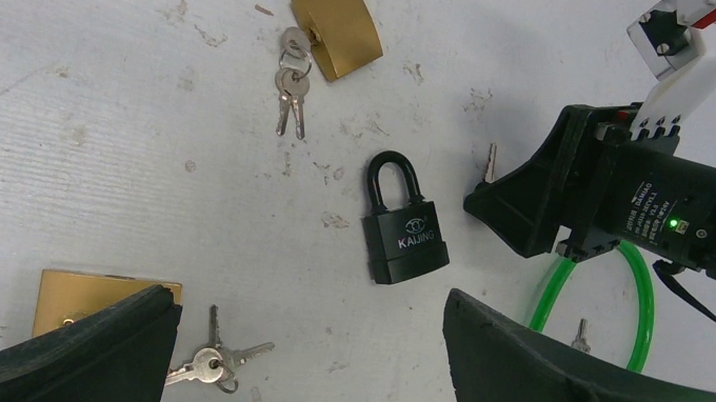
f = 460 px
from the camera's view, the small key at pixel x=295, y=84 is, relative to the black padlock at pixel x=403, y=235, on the left.
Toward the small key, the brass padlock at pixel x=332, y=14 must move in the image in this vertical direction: down.
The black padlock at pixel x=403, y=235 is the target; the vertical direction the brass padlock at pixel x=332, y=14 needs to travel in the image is down.
